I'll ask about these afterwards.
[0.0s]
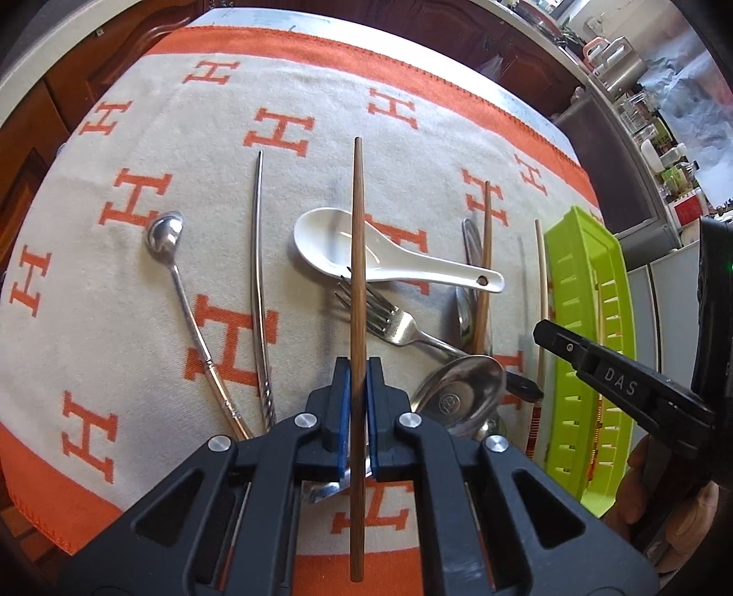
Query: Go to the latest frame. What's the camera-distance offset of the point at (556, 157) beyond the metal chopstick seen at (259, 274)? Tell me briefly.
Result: The point at (556, 157) sits 167 mm further back.
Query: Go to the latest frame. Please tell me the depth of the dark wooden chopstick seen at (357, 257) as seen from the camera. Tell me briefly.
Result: 130 mm or so.
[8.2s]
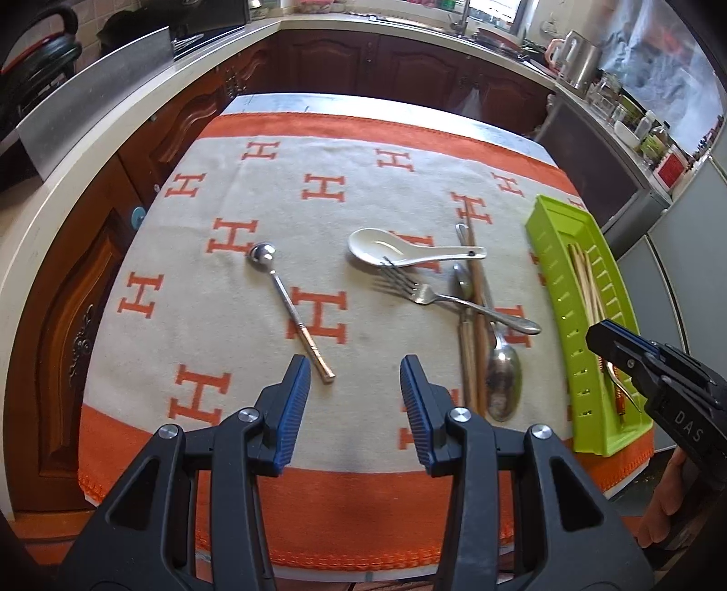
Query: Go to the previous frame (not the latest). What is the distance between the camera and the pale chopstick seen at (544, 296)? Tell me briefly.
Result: Maybe 200 mm.
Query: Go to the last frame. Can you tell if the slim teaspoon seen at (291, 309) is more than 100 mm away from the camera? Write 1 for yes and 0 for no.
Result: 1
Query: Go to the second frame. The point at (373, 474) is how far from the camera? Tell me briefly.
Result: It's roughly 161 mm from the lens.
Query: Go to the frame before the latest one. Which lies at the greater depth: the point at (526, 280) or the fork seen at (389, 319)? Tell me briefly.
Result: The point at (526, 280) is further.
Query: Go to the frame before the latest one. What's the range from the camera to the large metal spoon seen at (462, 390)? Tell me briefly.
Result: Roughly 144 mm.
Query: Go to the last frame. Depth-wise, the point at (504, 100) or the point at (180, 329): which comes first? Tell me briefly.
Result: The point at (180, 329) is in front.
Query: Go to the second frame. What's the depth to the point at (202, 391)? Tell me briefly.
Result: It's roughly 175 mm from the lens.
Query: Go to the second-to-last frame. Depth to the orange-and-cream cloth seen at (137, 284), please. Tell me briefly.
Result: The orange-and-cream cloth seen at (137, 284) sits about 120 mm away.
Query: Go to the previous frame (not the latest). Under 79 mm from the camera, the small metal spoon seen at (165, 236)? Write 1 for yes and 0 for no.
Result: 0
